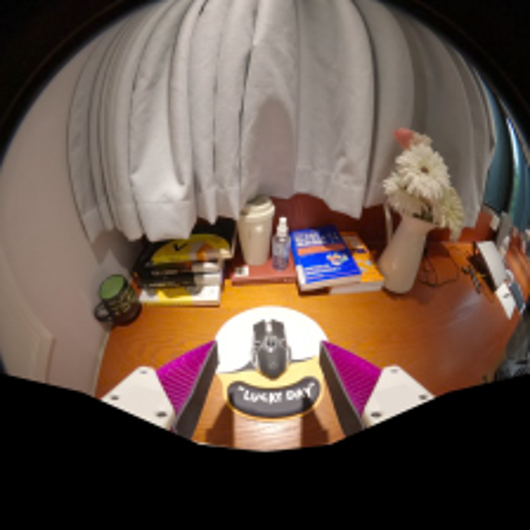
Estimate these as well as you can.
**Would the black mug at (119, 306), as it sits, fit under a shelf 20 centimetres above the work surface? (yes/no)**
Yes

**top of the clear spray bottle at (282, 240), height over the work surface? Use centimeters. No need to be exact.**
15 centimetres

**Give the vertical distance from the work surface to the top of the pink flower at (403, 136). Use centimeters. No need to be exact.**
39 centimetres

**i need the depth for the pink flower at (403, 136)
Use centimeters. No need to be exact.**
27 centimetres

